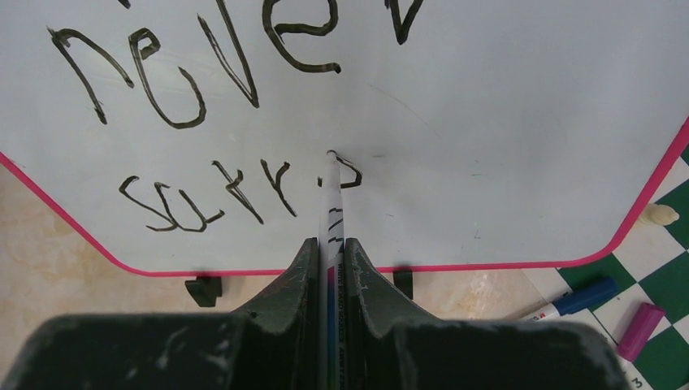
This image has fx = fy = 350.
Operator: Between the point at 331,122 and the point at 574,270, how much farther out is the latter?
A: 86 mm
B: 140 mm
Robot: A: 86 mm
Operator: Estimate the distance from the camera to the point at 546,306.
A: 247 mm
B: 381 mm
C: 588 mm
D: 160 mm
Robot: A: 247 mm
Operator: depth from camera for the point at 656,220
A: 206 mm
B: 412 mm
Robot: A: 206 mm
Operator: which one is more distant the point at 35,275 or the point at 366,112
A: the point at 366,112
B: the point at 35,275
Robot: B: the point at 35,275
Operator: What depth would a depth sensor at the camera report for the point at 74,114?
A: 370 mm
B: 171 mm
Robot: B: 171 mm
